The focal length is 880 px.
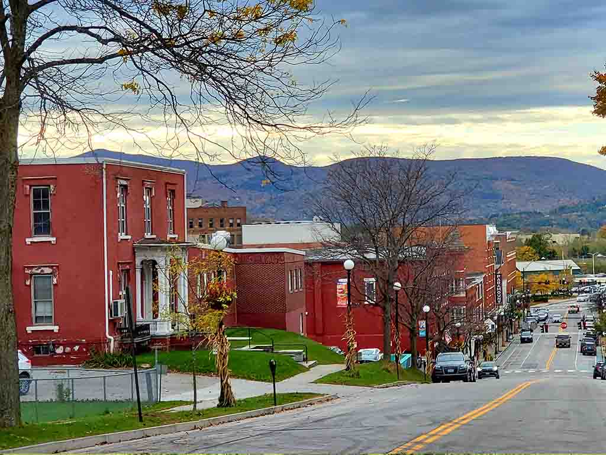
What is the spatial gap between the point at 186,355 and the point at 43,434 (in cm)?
2064

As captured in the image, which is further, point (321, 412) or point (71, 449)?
point (321, 412)

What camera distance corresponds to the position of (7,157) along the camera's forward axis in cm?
1554

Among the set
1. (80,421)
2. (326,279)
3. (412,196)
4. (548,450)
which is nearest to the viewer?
(548,450)

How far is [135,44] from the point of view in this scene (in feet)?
48.3

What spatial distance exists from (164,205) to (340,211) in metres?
10.4

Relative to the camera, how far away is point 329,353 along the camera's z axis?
45.3 metres

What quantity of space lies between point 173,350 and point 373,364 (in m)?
10.1

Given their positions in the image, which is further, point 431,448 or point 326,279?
point 326,279

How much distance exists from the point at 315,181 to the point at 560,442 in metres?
5.85

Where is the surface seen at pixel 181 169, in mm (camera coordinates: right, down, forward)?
(-5885, -2834, 42594)

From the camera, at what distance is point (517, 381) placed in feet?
131

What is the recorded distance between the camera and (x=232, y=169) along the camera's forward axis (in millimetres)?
17766

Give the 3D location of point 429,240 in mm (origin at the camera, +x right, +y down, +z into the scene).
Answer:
(7481, 785, 51625)

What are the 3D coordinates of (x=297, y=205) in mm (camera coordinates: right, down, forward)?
(-287, -1234, 50062)

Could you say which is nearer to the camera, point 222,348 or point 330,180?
point 222,348

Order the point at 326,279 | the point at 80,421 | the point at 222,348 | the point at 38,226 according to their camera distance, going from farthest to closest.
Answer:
the point at 326,279
the point at 38,226
the point at 222,348
the point at 80,421

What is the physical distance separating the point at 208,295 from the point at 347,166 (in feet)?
81.8

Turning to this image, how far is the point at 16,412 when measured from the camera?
15422 millimetres

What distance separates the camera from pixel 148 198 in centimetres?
3881

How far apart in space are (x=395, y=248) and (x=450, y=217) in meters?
11.6

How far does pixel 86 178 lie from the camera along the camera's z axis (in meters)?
34.5

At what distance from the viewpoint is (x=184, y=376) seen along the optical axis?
109 ft
